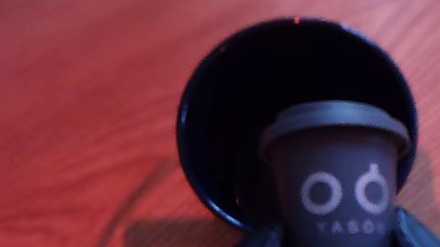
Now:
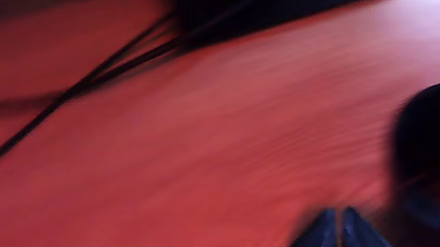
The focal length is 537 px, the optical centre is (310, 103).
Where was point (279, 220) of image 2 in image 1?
[92, 206]
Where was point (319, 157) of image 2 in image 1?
[140, 117]
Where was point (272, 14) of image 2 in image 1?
out of view
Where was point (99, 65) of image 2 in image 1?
out of view
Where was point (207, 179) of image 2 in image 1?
out of view
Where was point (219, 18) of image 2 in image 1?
out of view
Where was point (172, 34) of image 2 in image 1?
out of view
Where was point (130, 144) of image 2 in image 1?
out of view
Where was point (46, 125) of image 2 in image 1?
out of view
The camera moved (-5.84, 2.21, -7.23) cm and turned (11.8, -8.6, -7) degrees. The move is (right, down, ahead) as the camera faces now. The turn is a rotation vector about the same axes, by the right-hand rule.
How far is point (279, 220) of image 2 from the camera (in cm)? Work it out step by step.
Same point in image 1: (92, 206)
Lens distortion: small
Corrected for the turn = (92, 206) rotated by (-11.8, 8.6, 7) degrees = (154, 295)
Disparity in x = 154 - 279 = -125 px
Pixels from centre = 154 - 310 = -156 px
Depth = (focal length * move right - pixels from centre * move ahead) / disparity = (537 * (-5.84) - (-156) * (-7.23)) / (-125) = (-3136.08 - 1127.88) / (-125) = -4263.96 / (-125) = 34.1 cm
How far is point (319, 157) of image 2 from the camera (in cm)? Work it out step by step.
Same point in image 1: (140, 117)
Lens distortion: small
Corrected for the turn = (140, 117) rotated by (-11.8, 8.6, 7) degrees = (215, 211)
Disparity in x = 215 - 319 = -104 px
Pixels from centre = 215 - 310 = -95 px
Depth = (focal length * move right - pixels from centre * move ahead) / disparity = (537 * (-5.84) - (-95) * (-7.23)) / (-104) = (-3136.08 - 686.85) / (-104) = -3822.93 / (-104) = 36.8 cm
